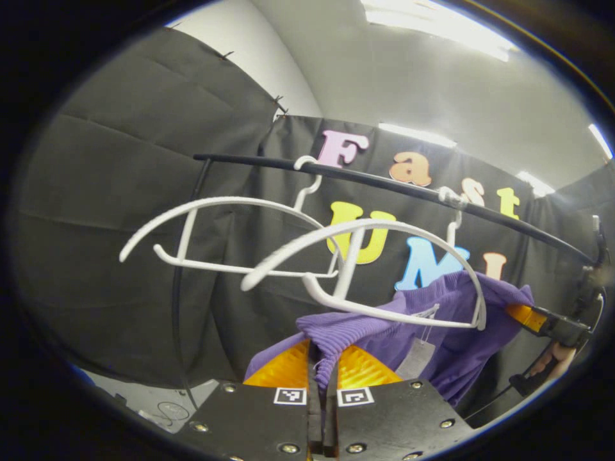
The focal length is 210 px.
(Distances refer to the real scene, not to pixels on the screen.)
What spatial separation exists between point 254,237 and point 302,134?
2.895ft

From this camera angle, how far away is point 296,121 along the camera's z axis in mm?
1361

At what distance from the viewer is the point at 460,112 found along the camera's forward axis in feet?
5.835

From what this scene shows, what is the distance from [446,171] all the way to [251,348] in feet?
5.313

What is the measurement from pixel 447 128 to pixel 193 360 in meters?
4.162

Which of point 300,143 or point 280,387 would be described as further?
point 300,143

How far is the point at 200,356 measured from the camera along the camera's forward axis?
0.809 metres

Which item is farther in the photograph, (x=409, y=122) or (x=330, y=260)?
(x=409, y=122)

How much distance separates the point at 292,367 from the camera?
3.51 inches

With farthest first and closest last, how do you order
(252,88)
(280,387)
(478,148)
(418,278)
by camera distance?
(478,148)
(252,88)
(418,278)
(280,387)

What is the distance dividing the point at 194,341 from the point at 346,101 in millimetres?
3860

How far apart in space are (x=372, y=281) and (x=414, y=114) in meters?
3.088

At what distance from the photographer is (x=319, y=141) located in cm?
126.5

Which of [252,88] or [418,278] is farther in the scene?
[252,88]

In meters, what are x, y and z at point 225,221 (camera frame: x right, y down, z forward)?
(-0.442, -0.058, 1.044)

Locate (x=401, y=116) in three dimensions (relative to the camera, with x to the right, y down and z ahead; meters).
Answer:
(1.517, -2.132, 2.604)

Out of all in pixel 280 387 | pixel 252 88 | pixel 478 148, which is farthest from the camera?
pixel 478 148

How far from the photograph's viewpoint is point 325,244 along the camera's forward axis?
102.5cm

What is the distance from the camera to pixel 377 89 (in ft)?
7.182

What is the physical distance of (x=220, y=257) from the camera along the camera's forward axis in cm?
99.9

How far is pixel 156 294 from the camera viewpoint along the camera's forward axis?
72.3 centimetres

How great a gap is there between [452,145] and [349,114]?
1.931 meters

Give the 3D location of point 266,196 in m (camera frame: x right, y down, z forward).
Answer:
(-0.237, -0.218, 1.138)
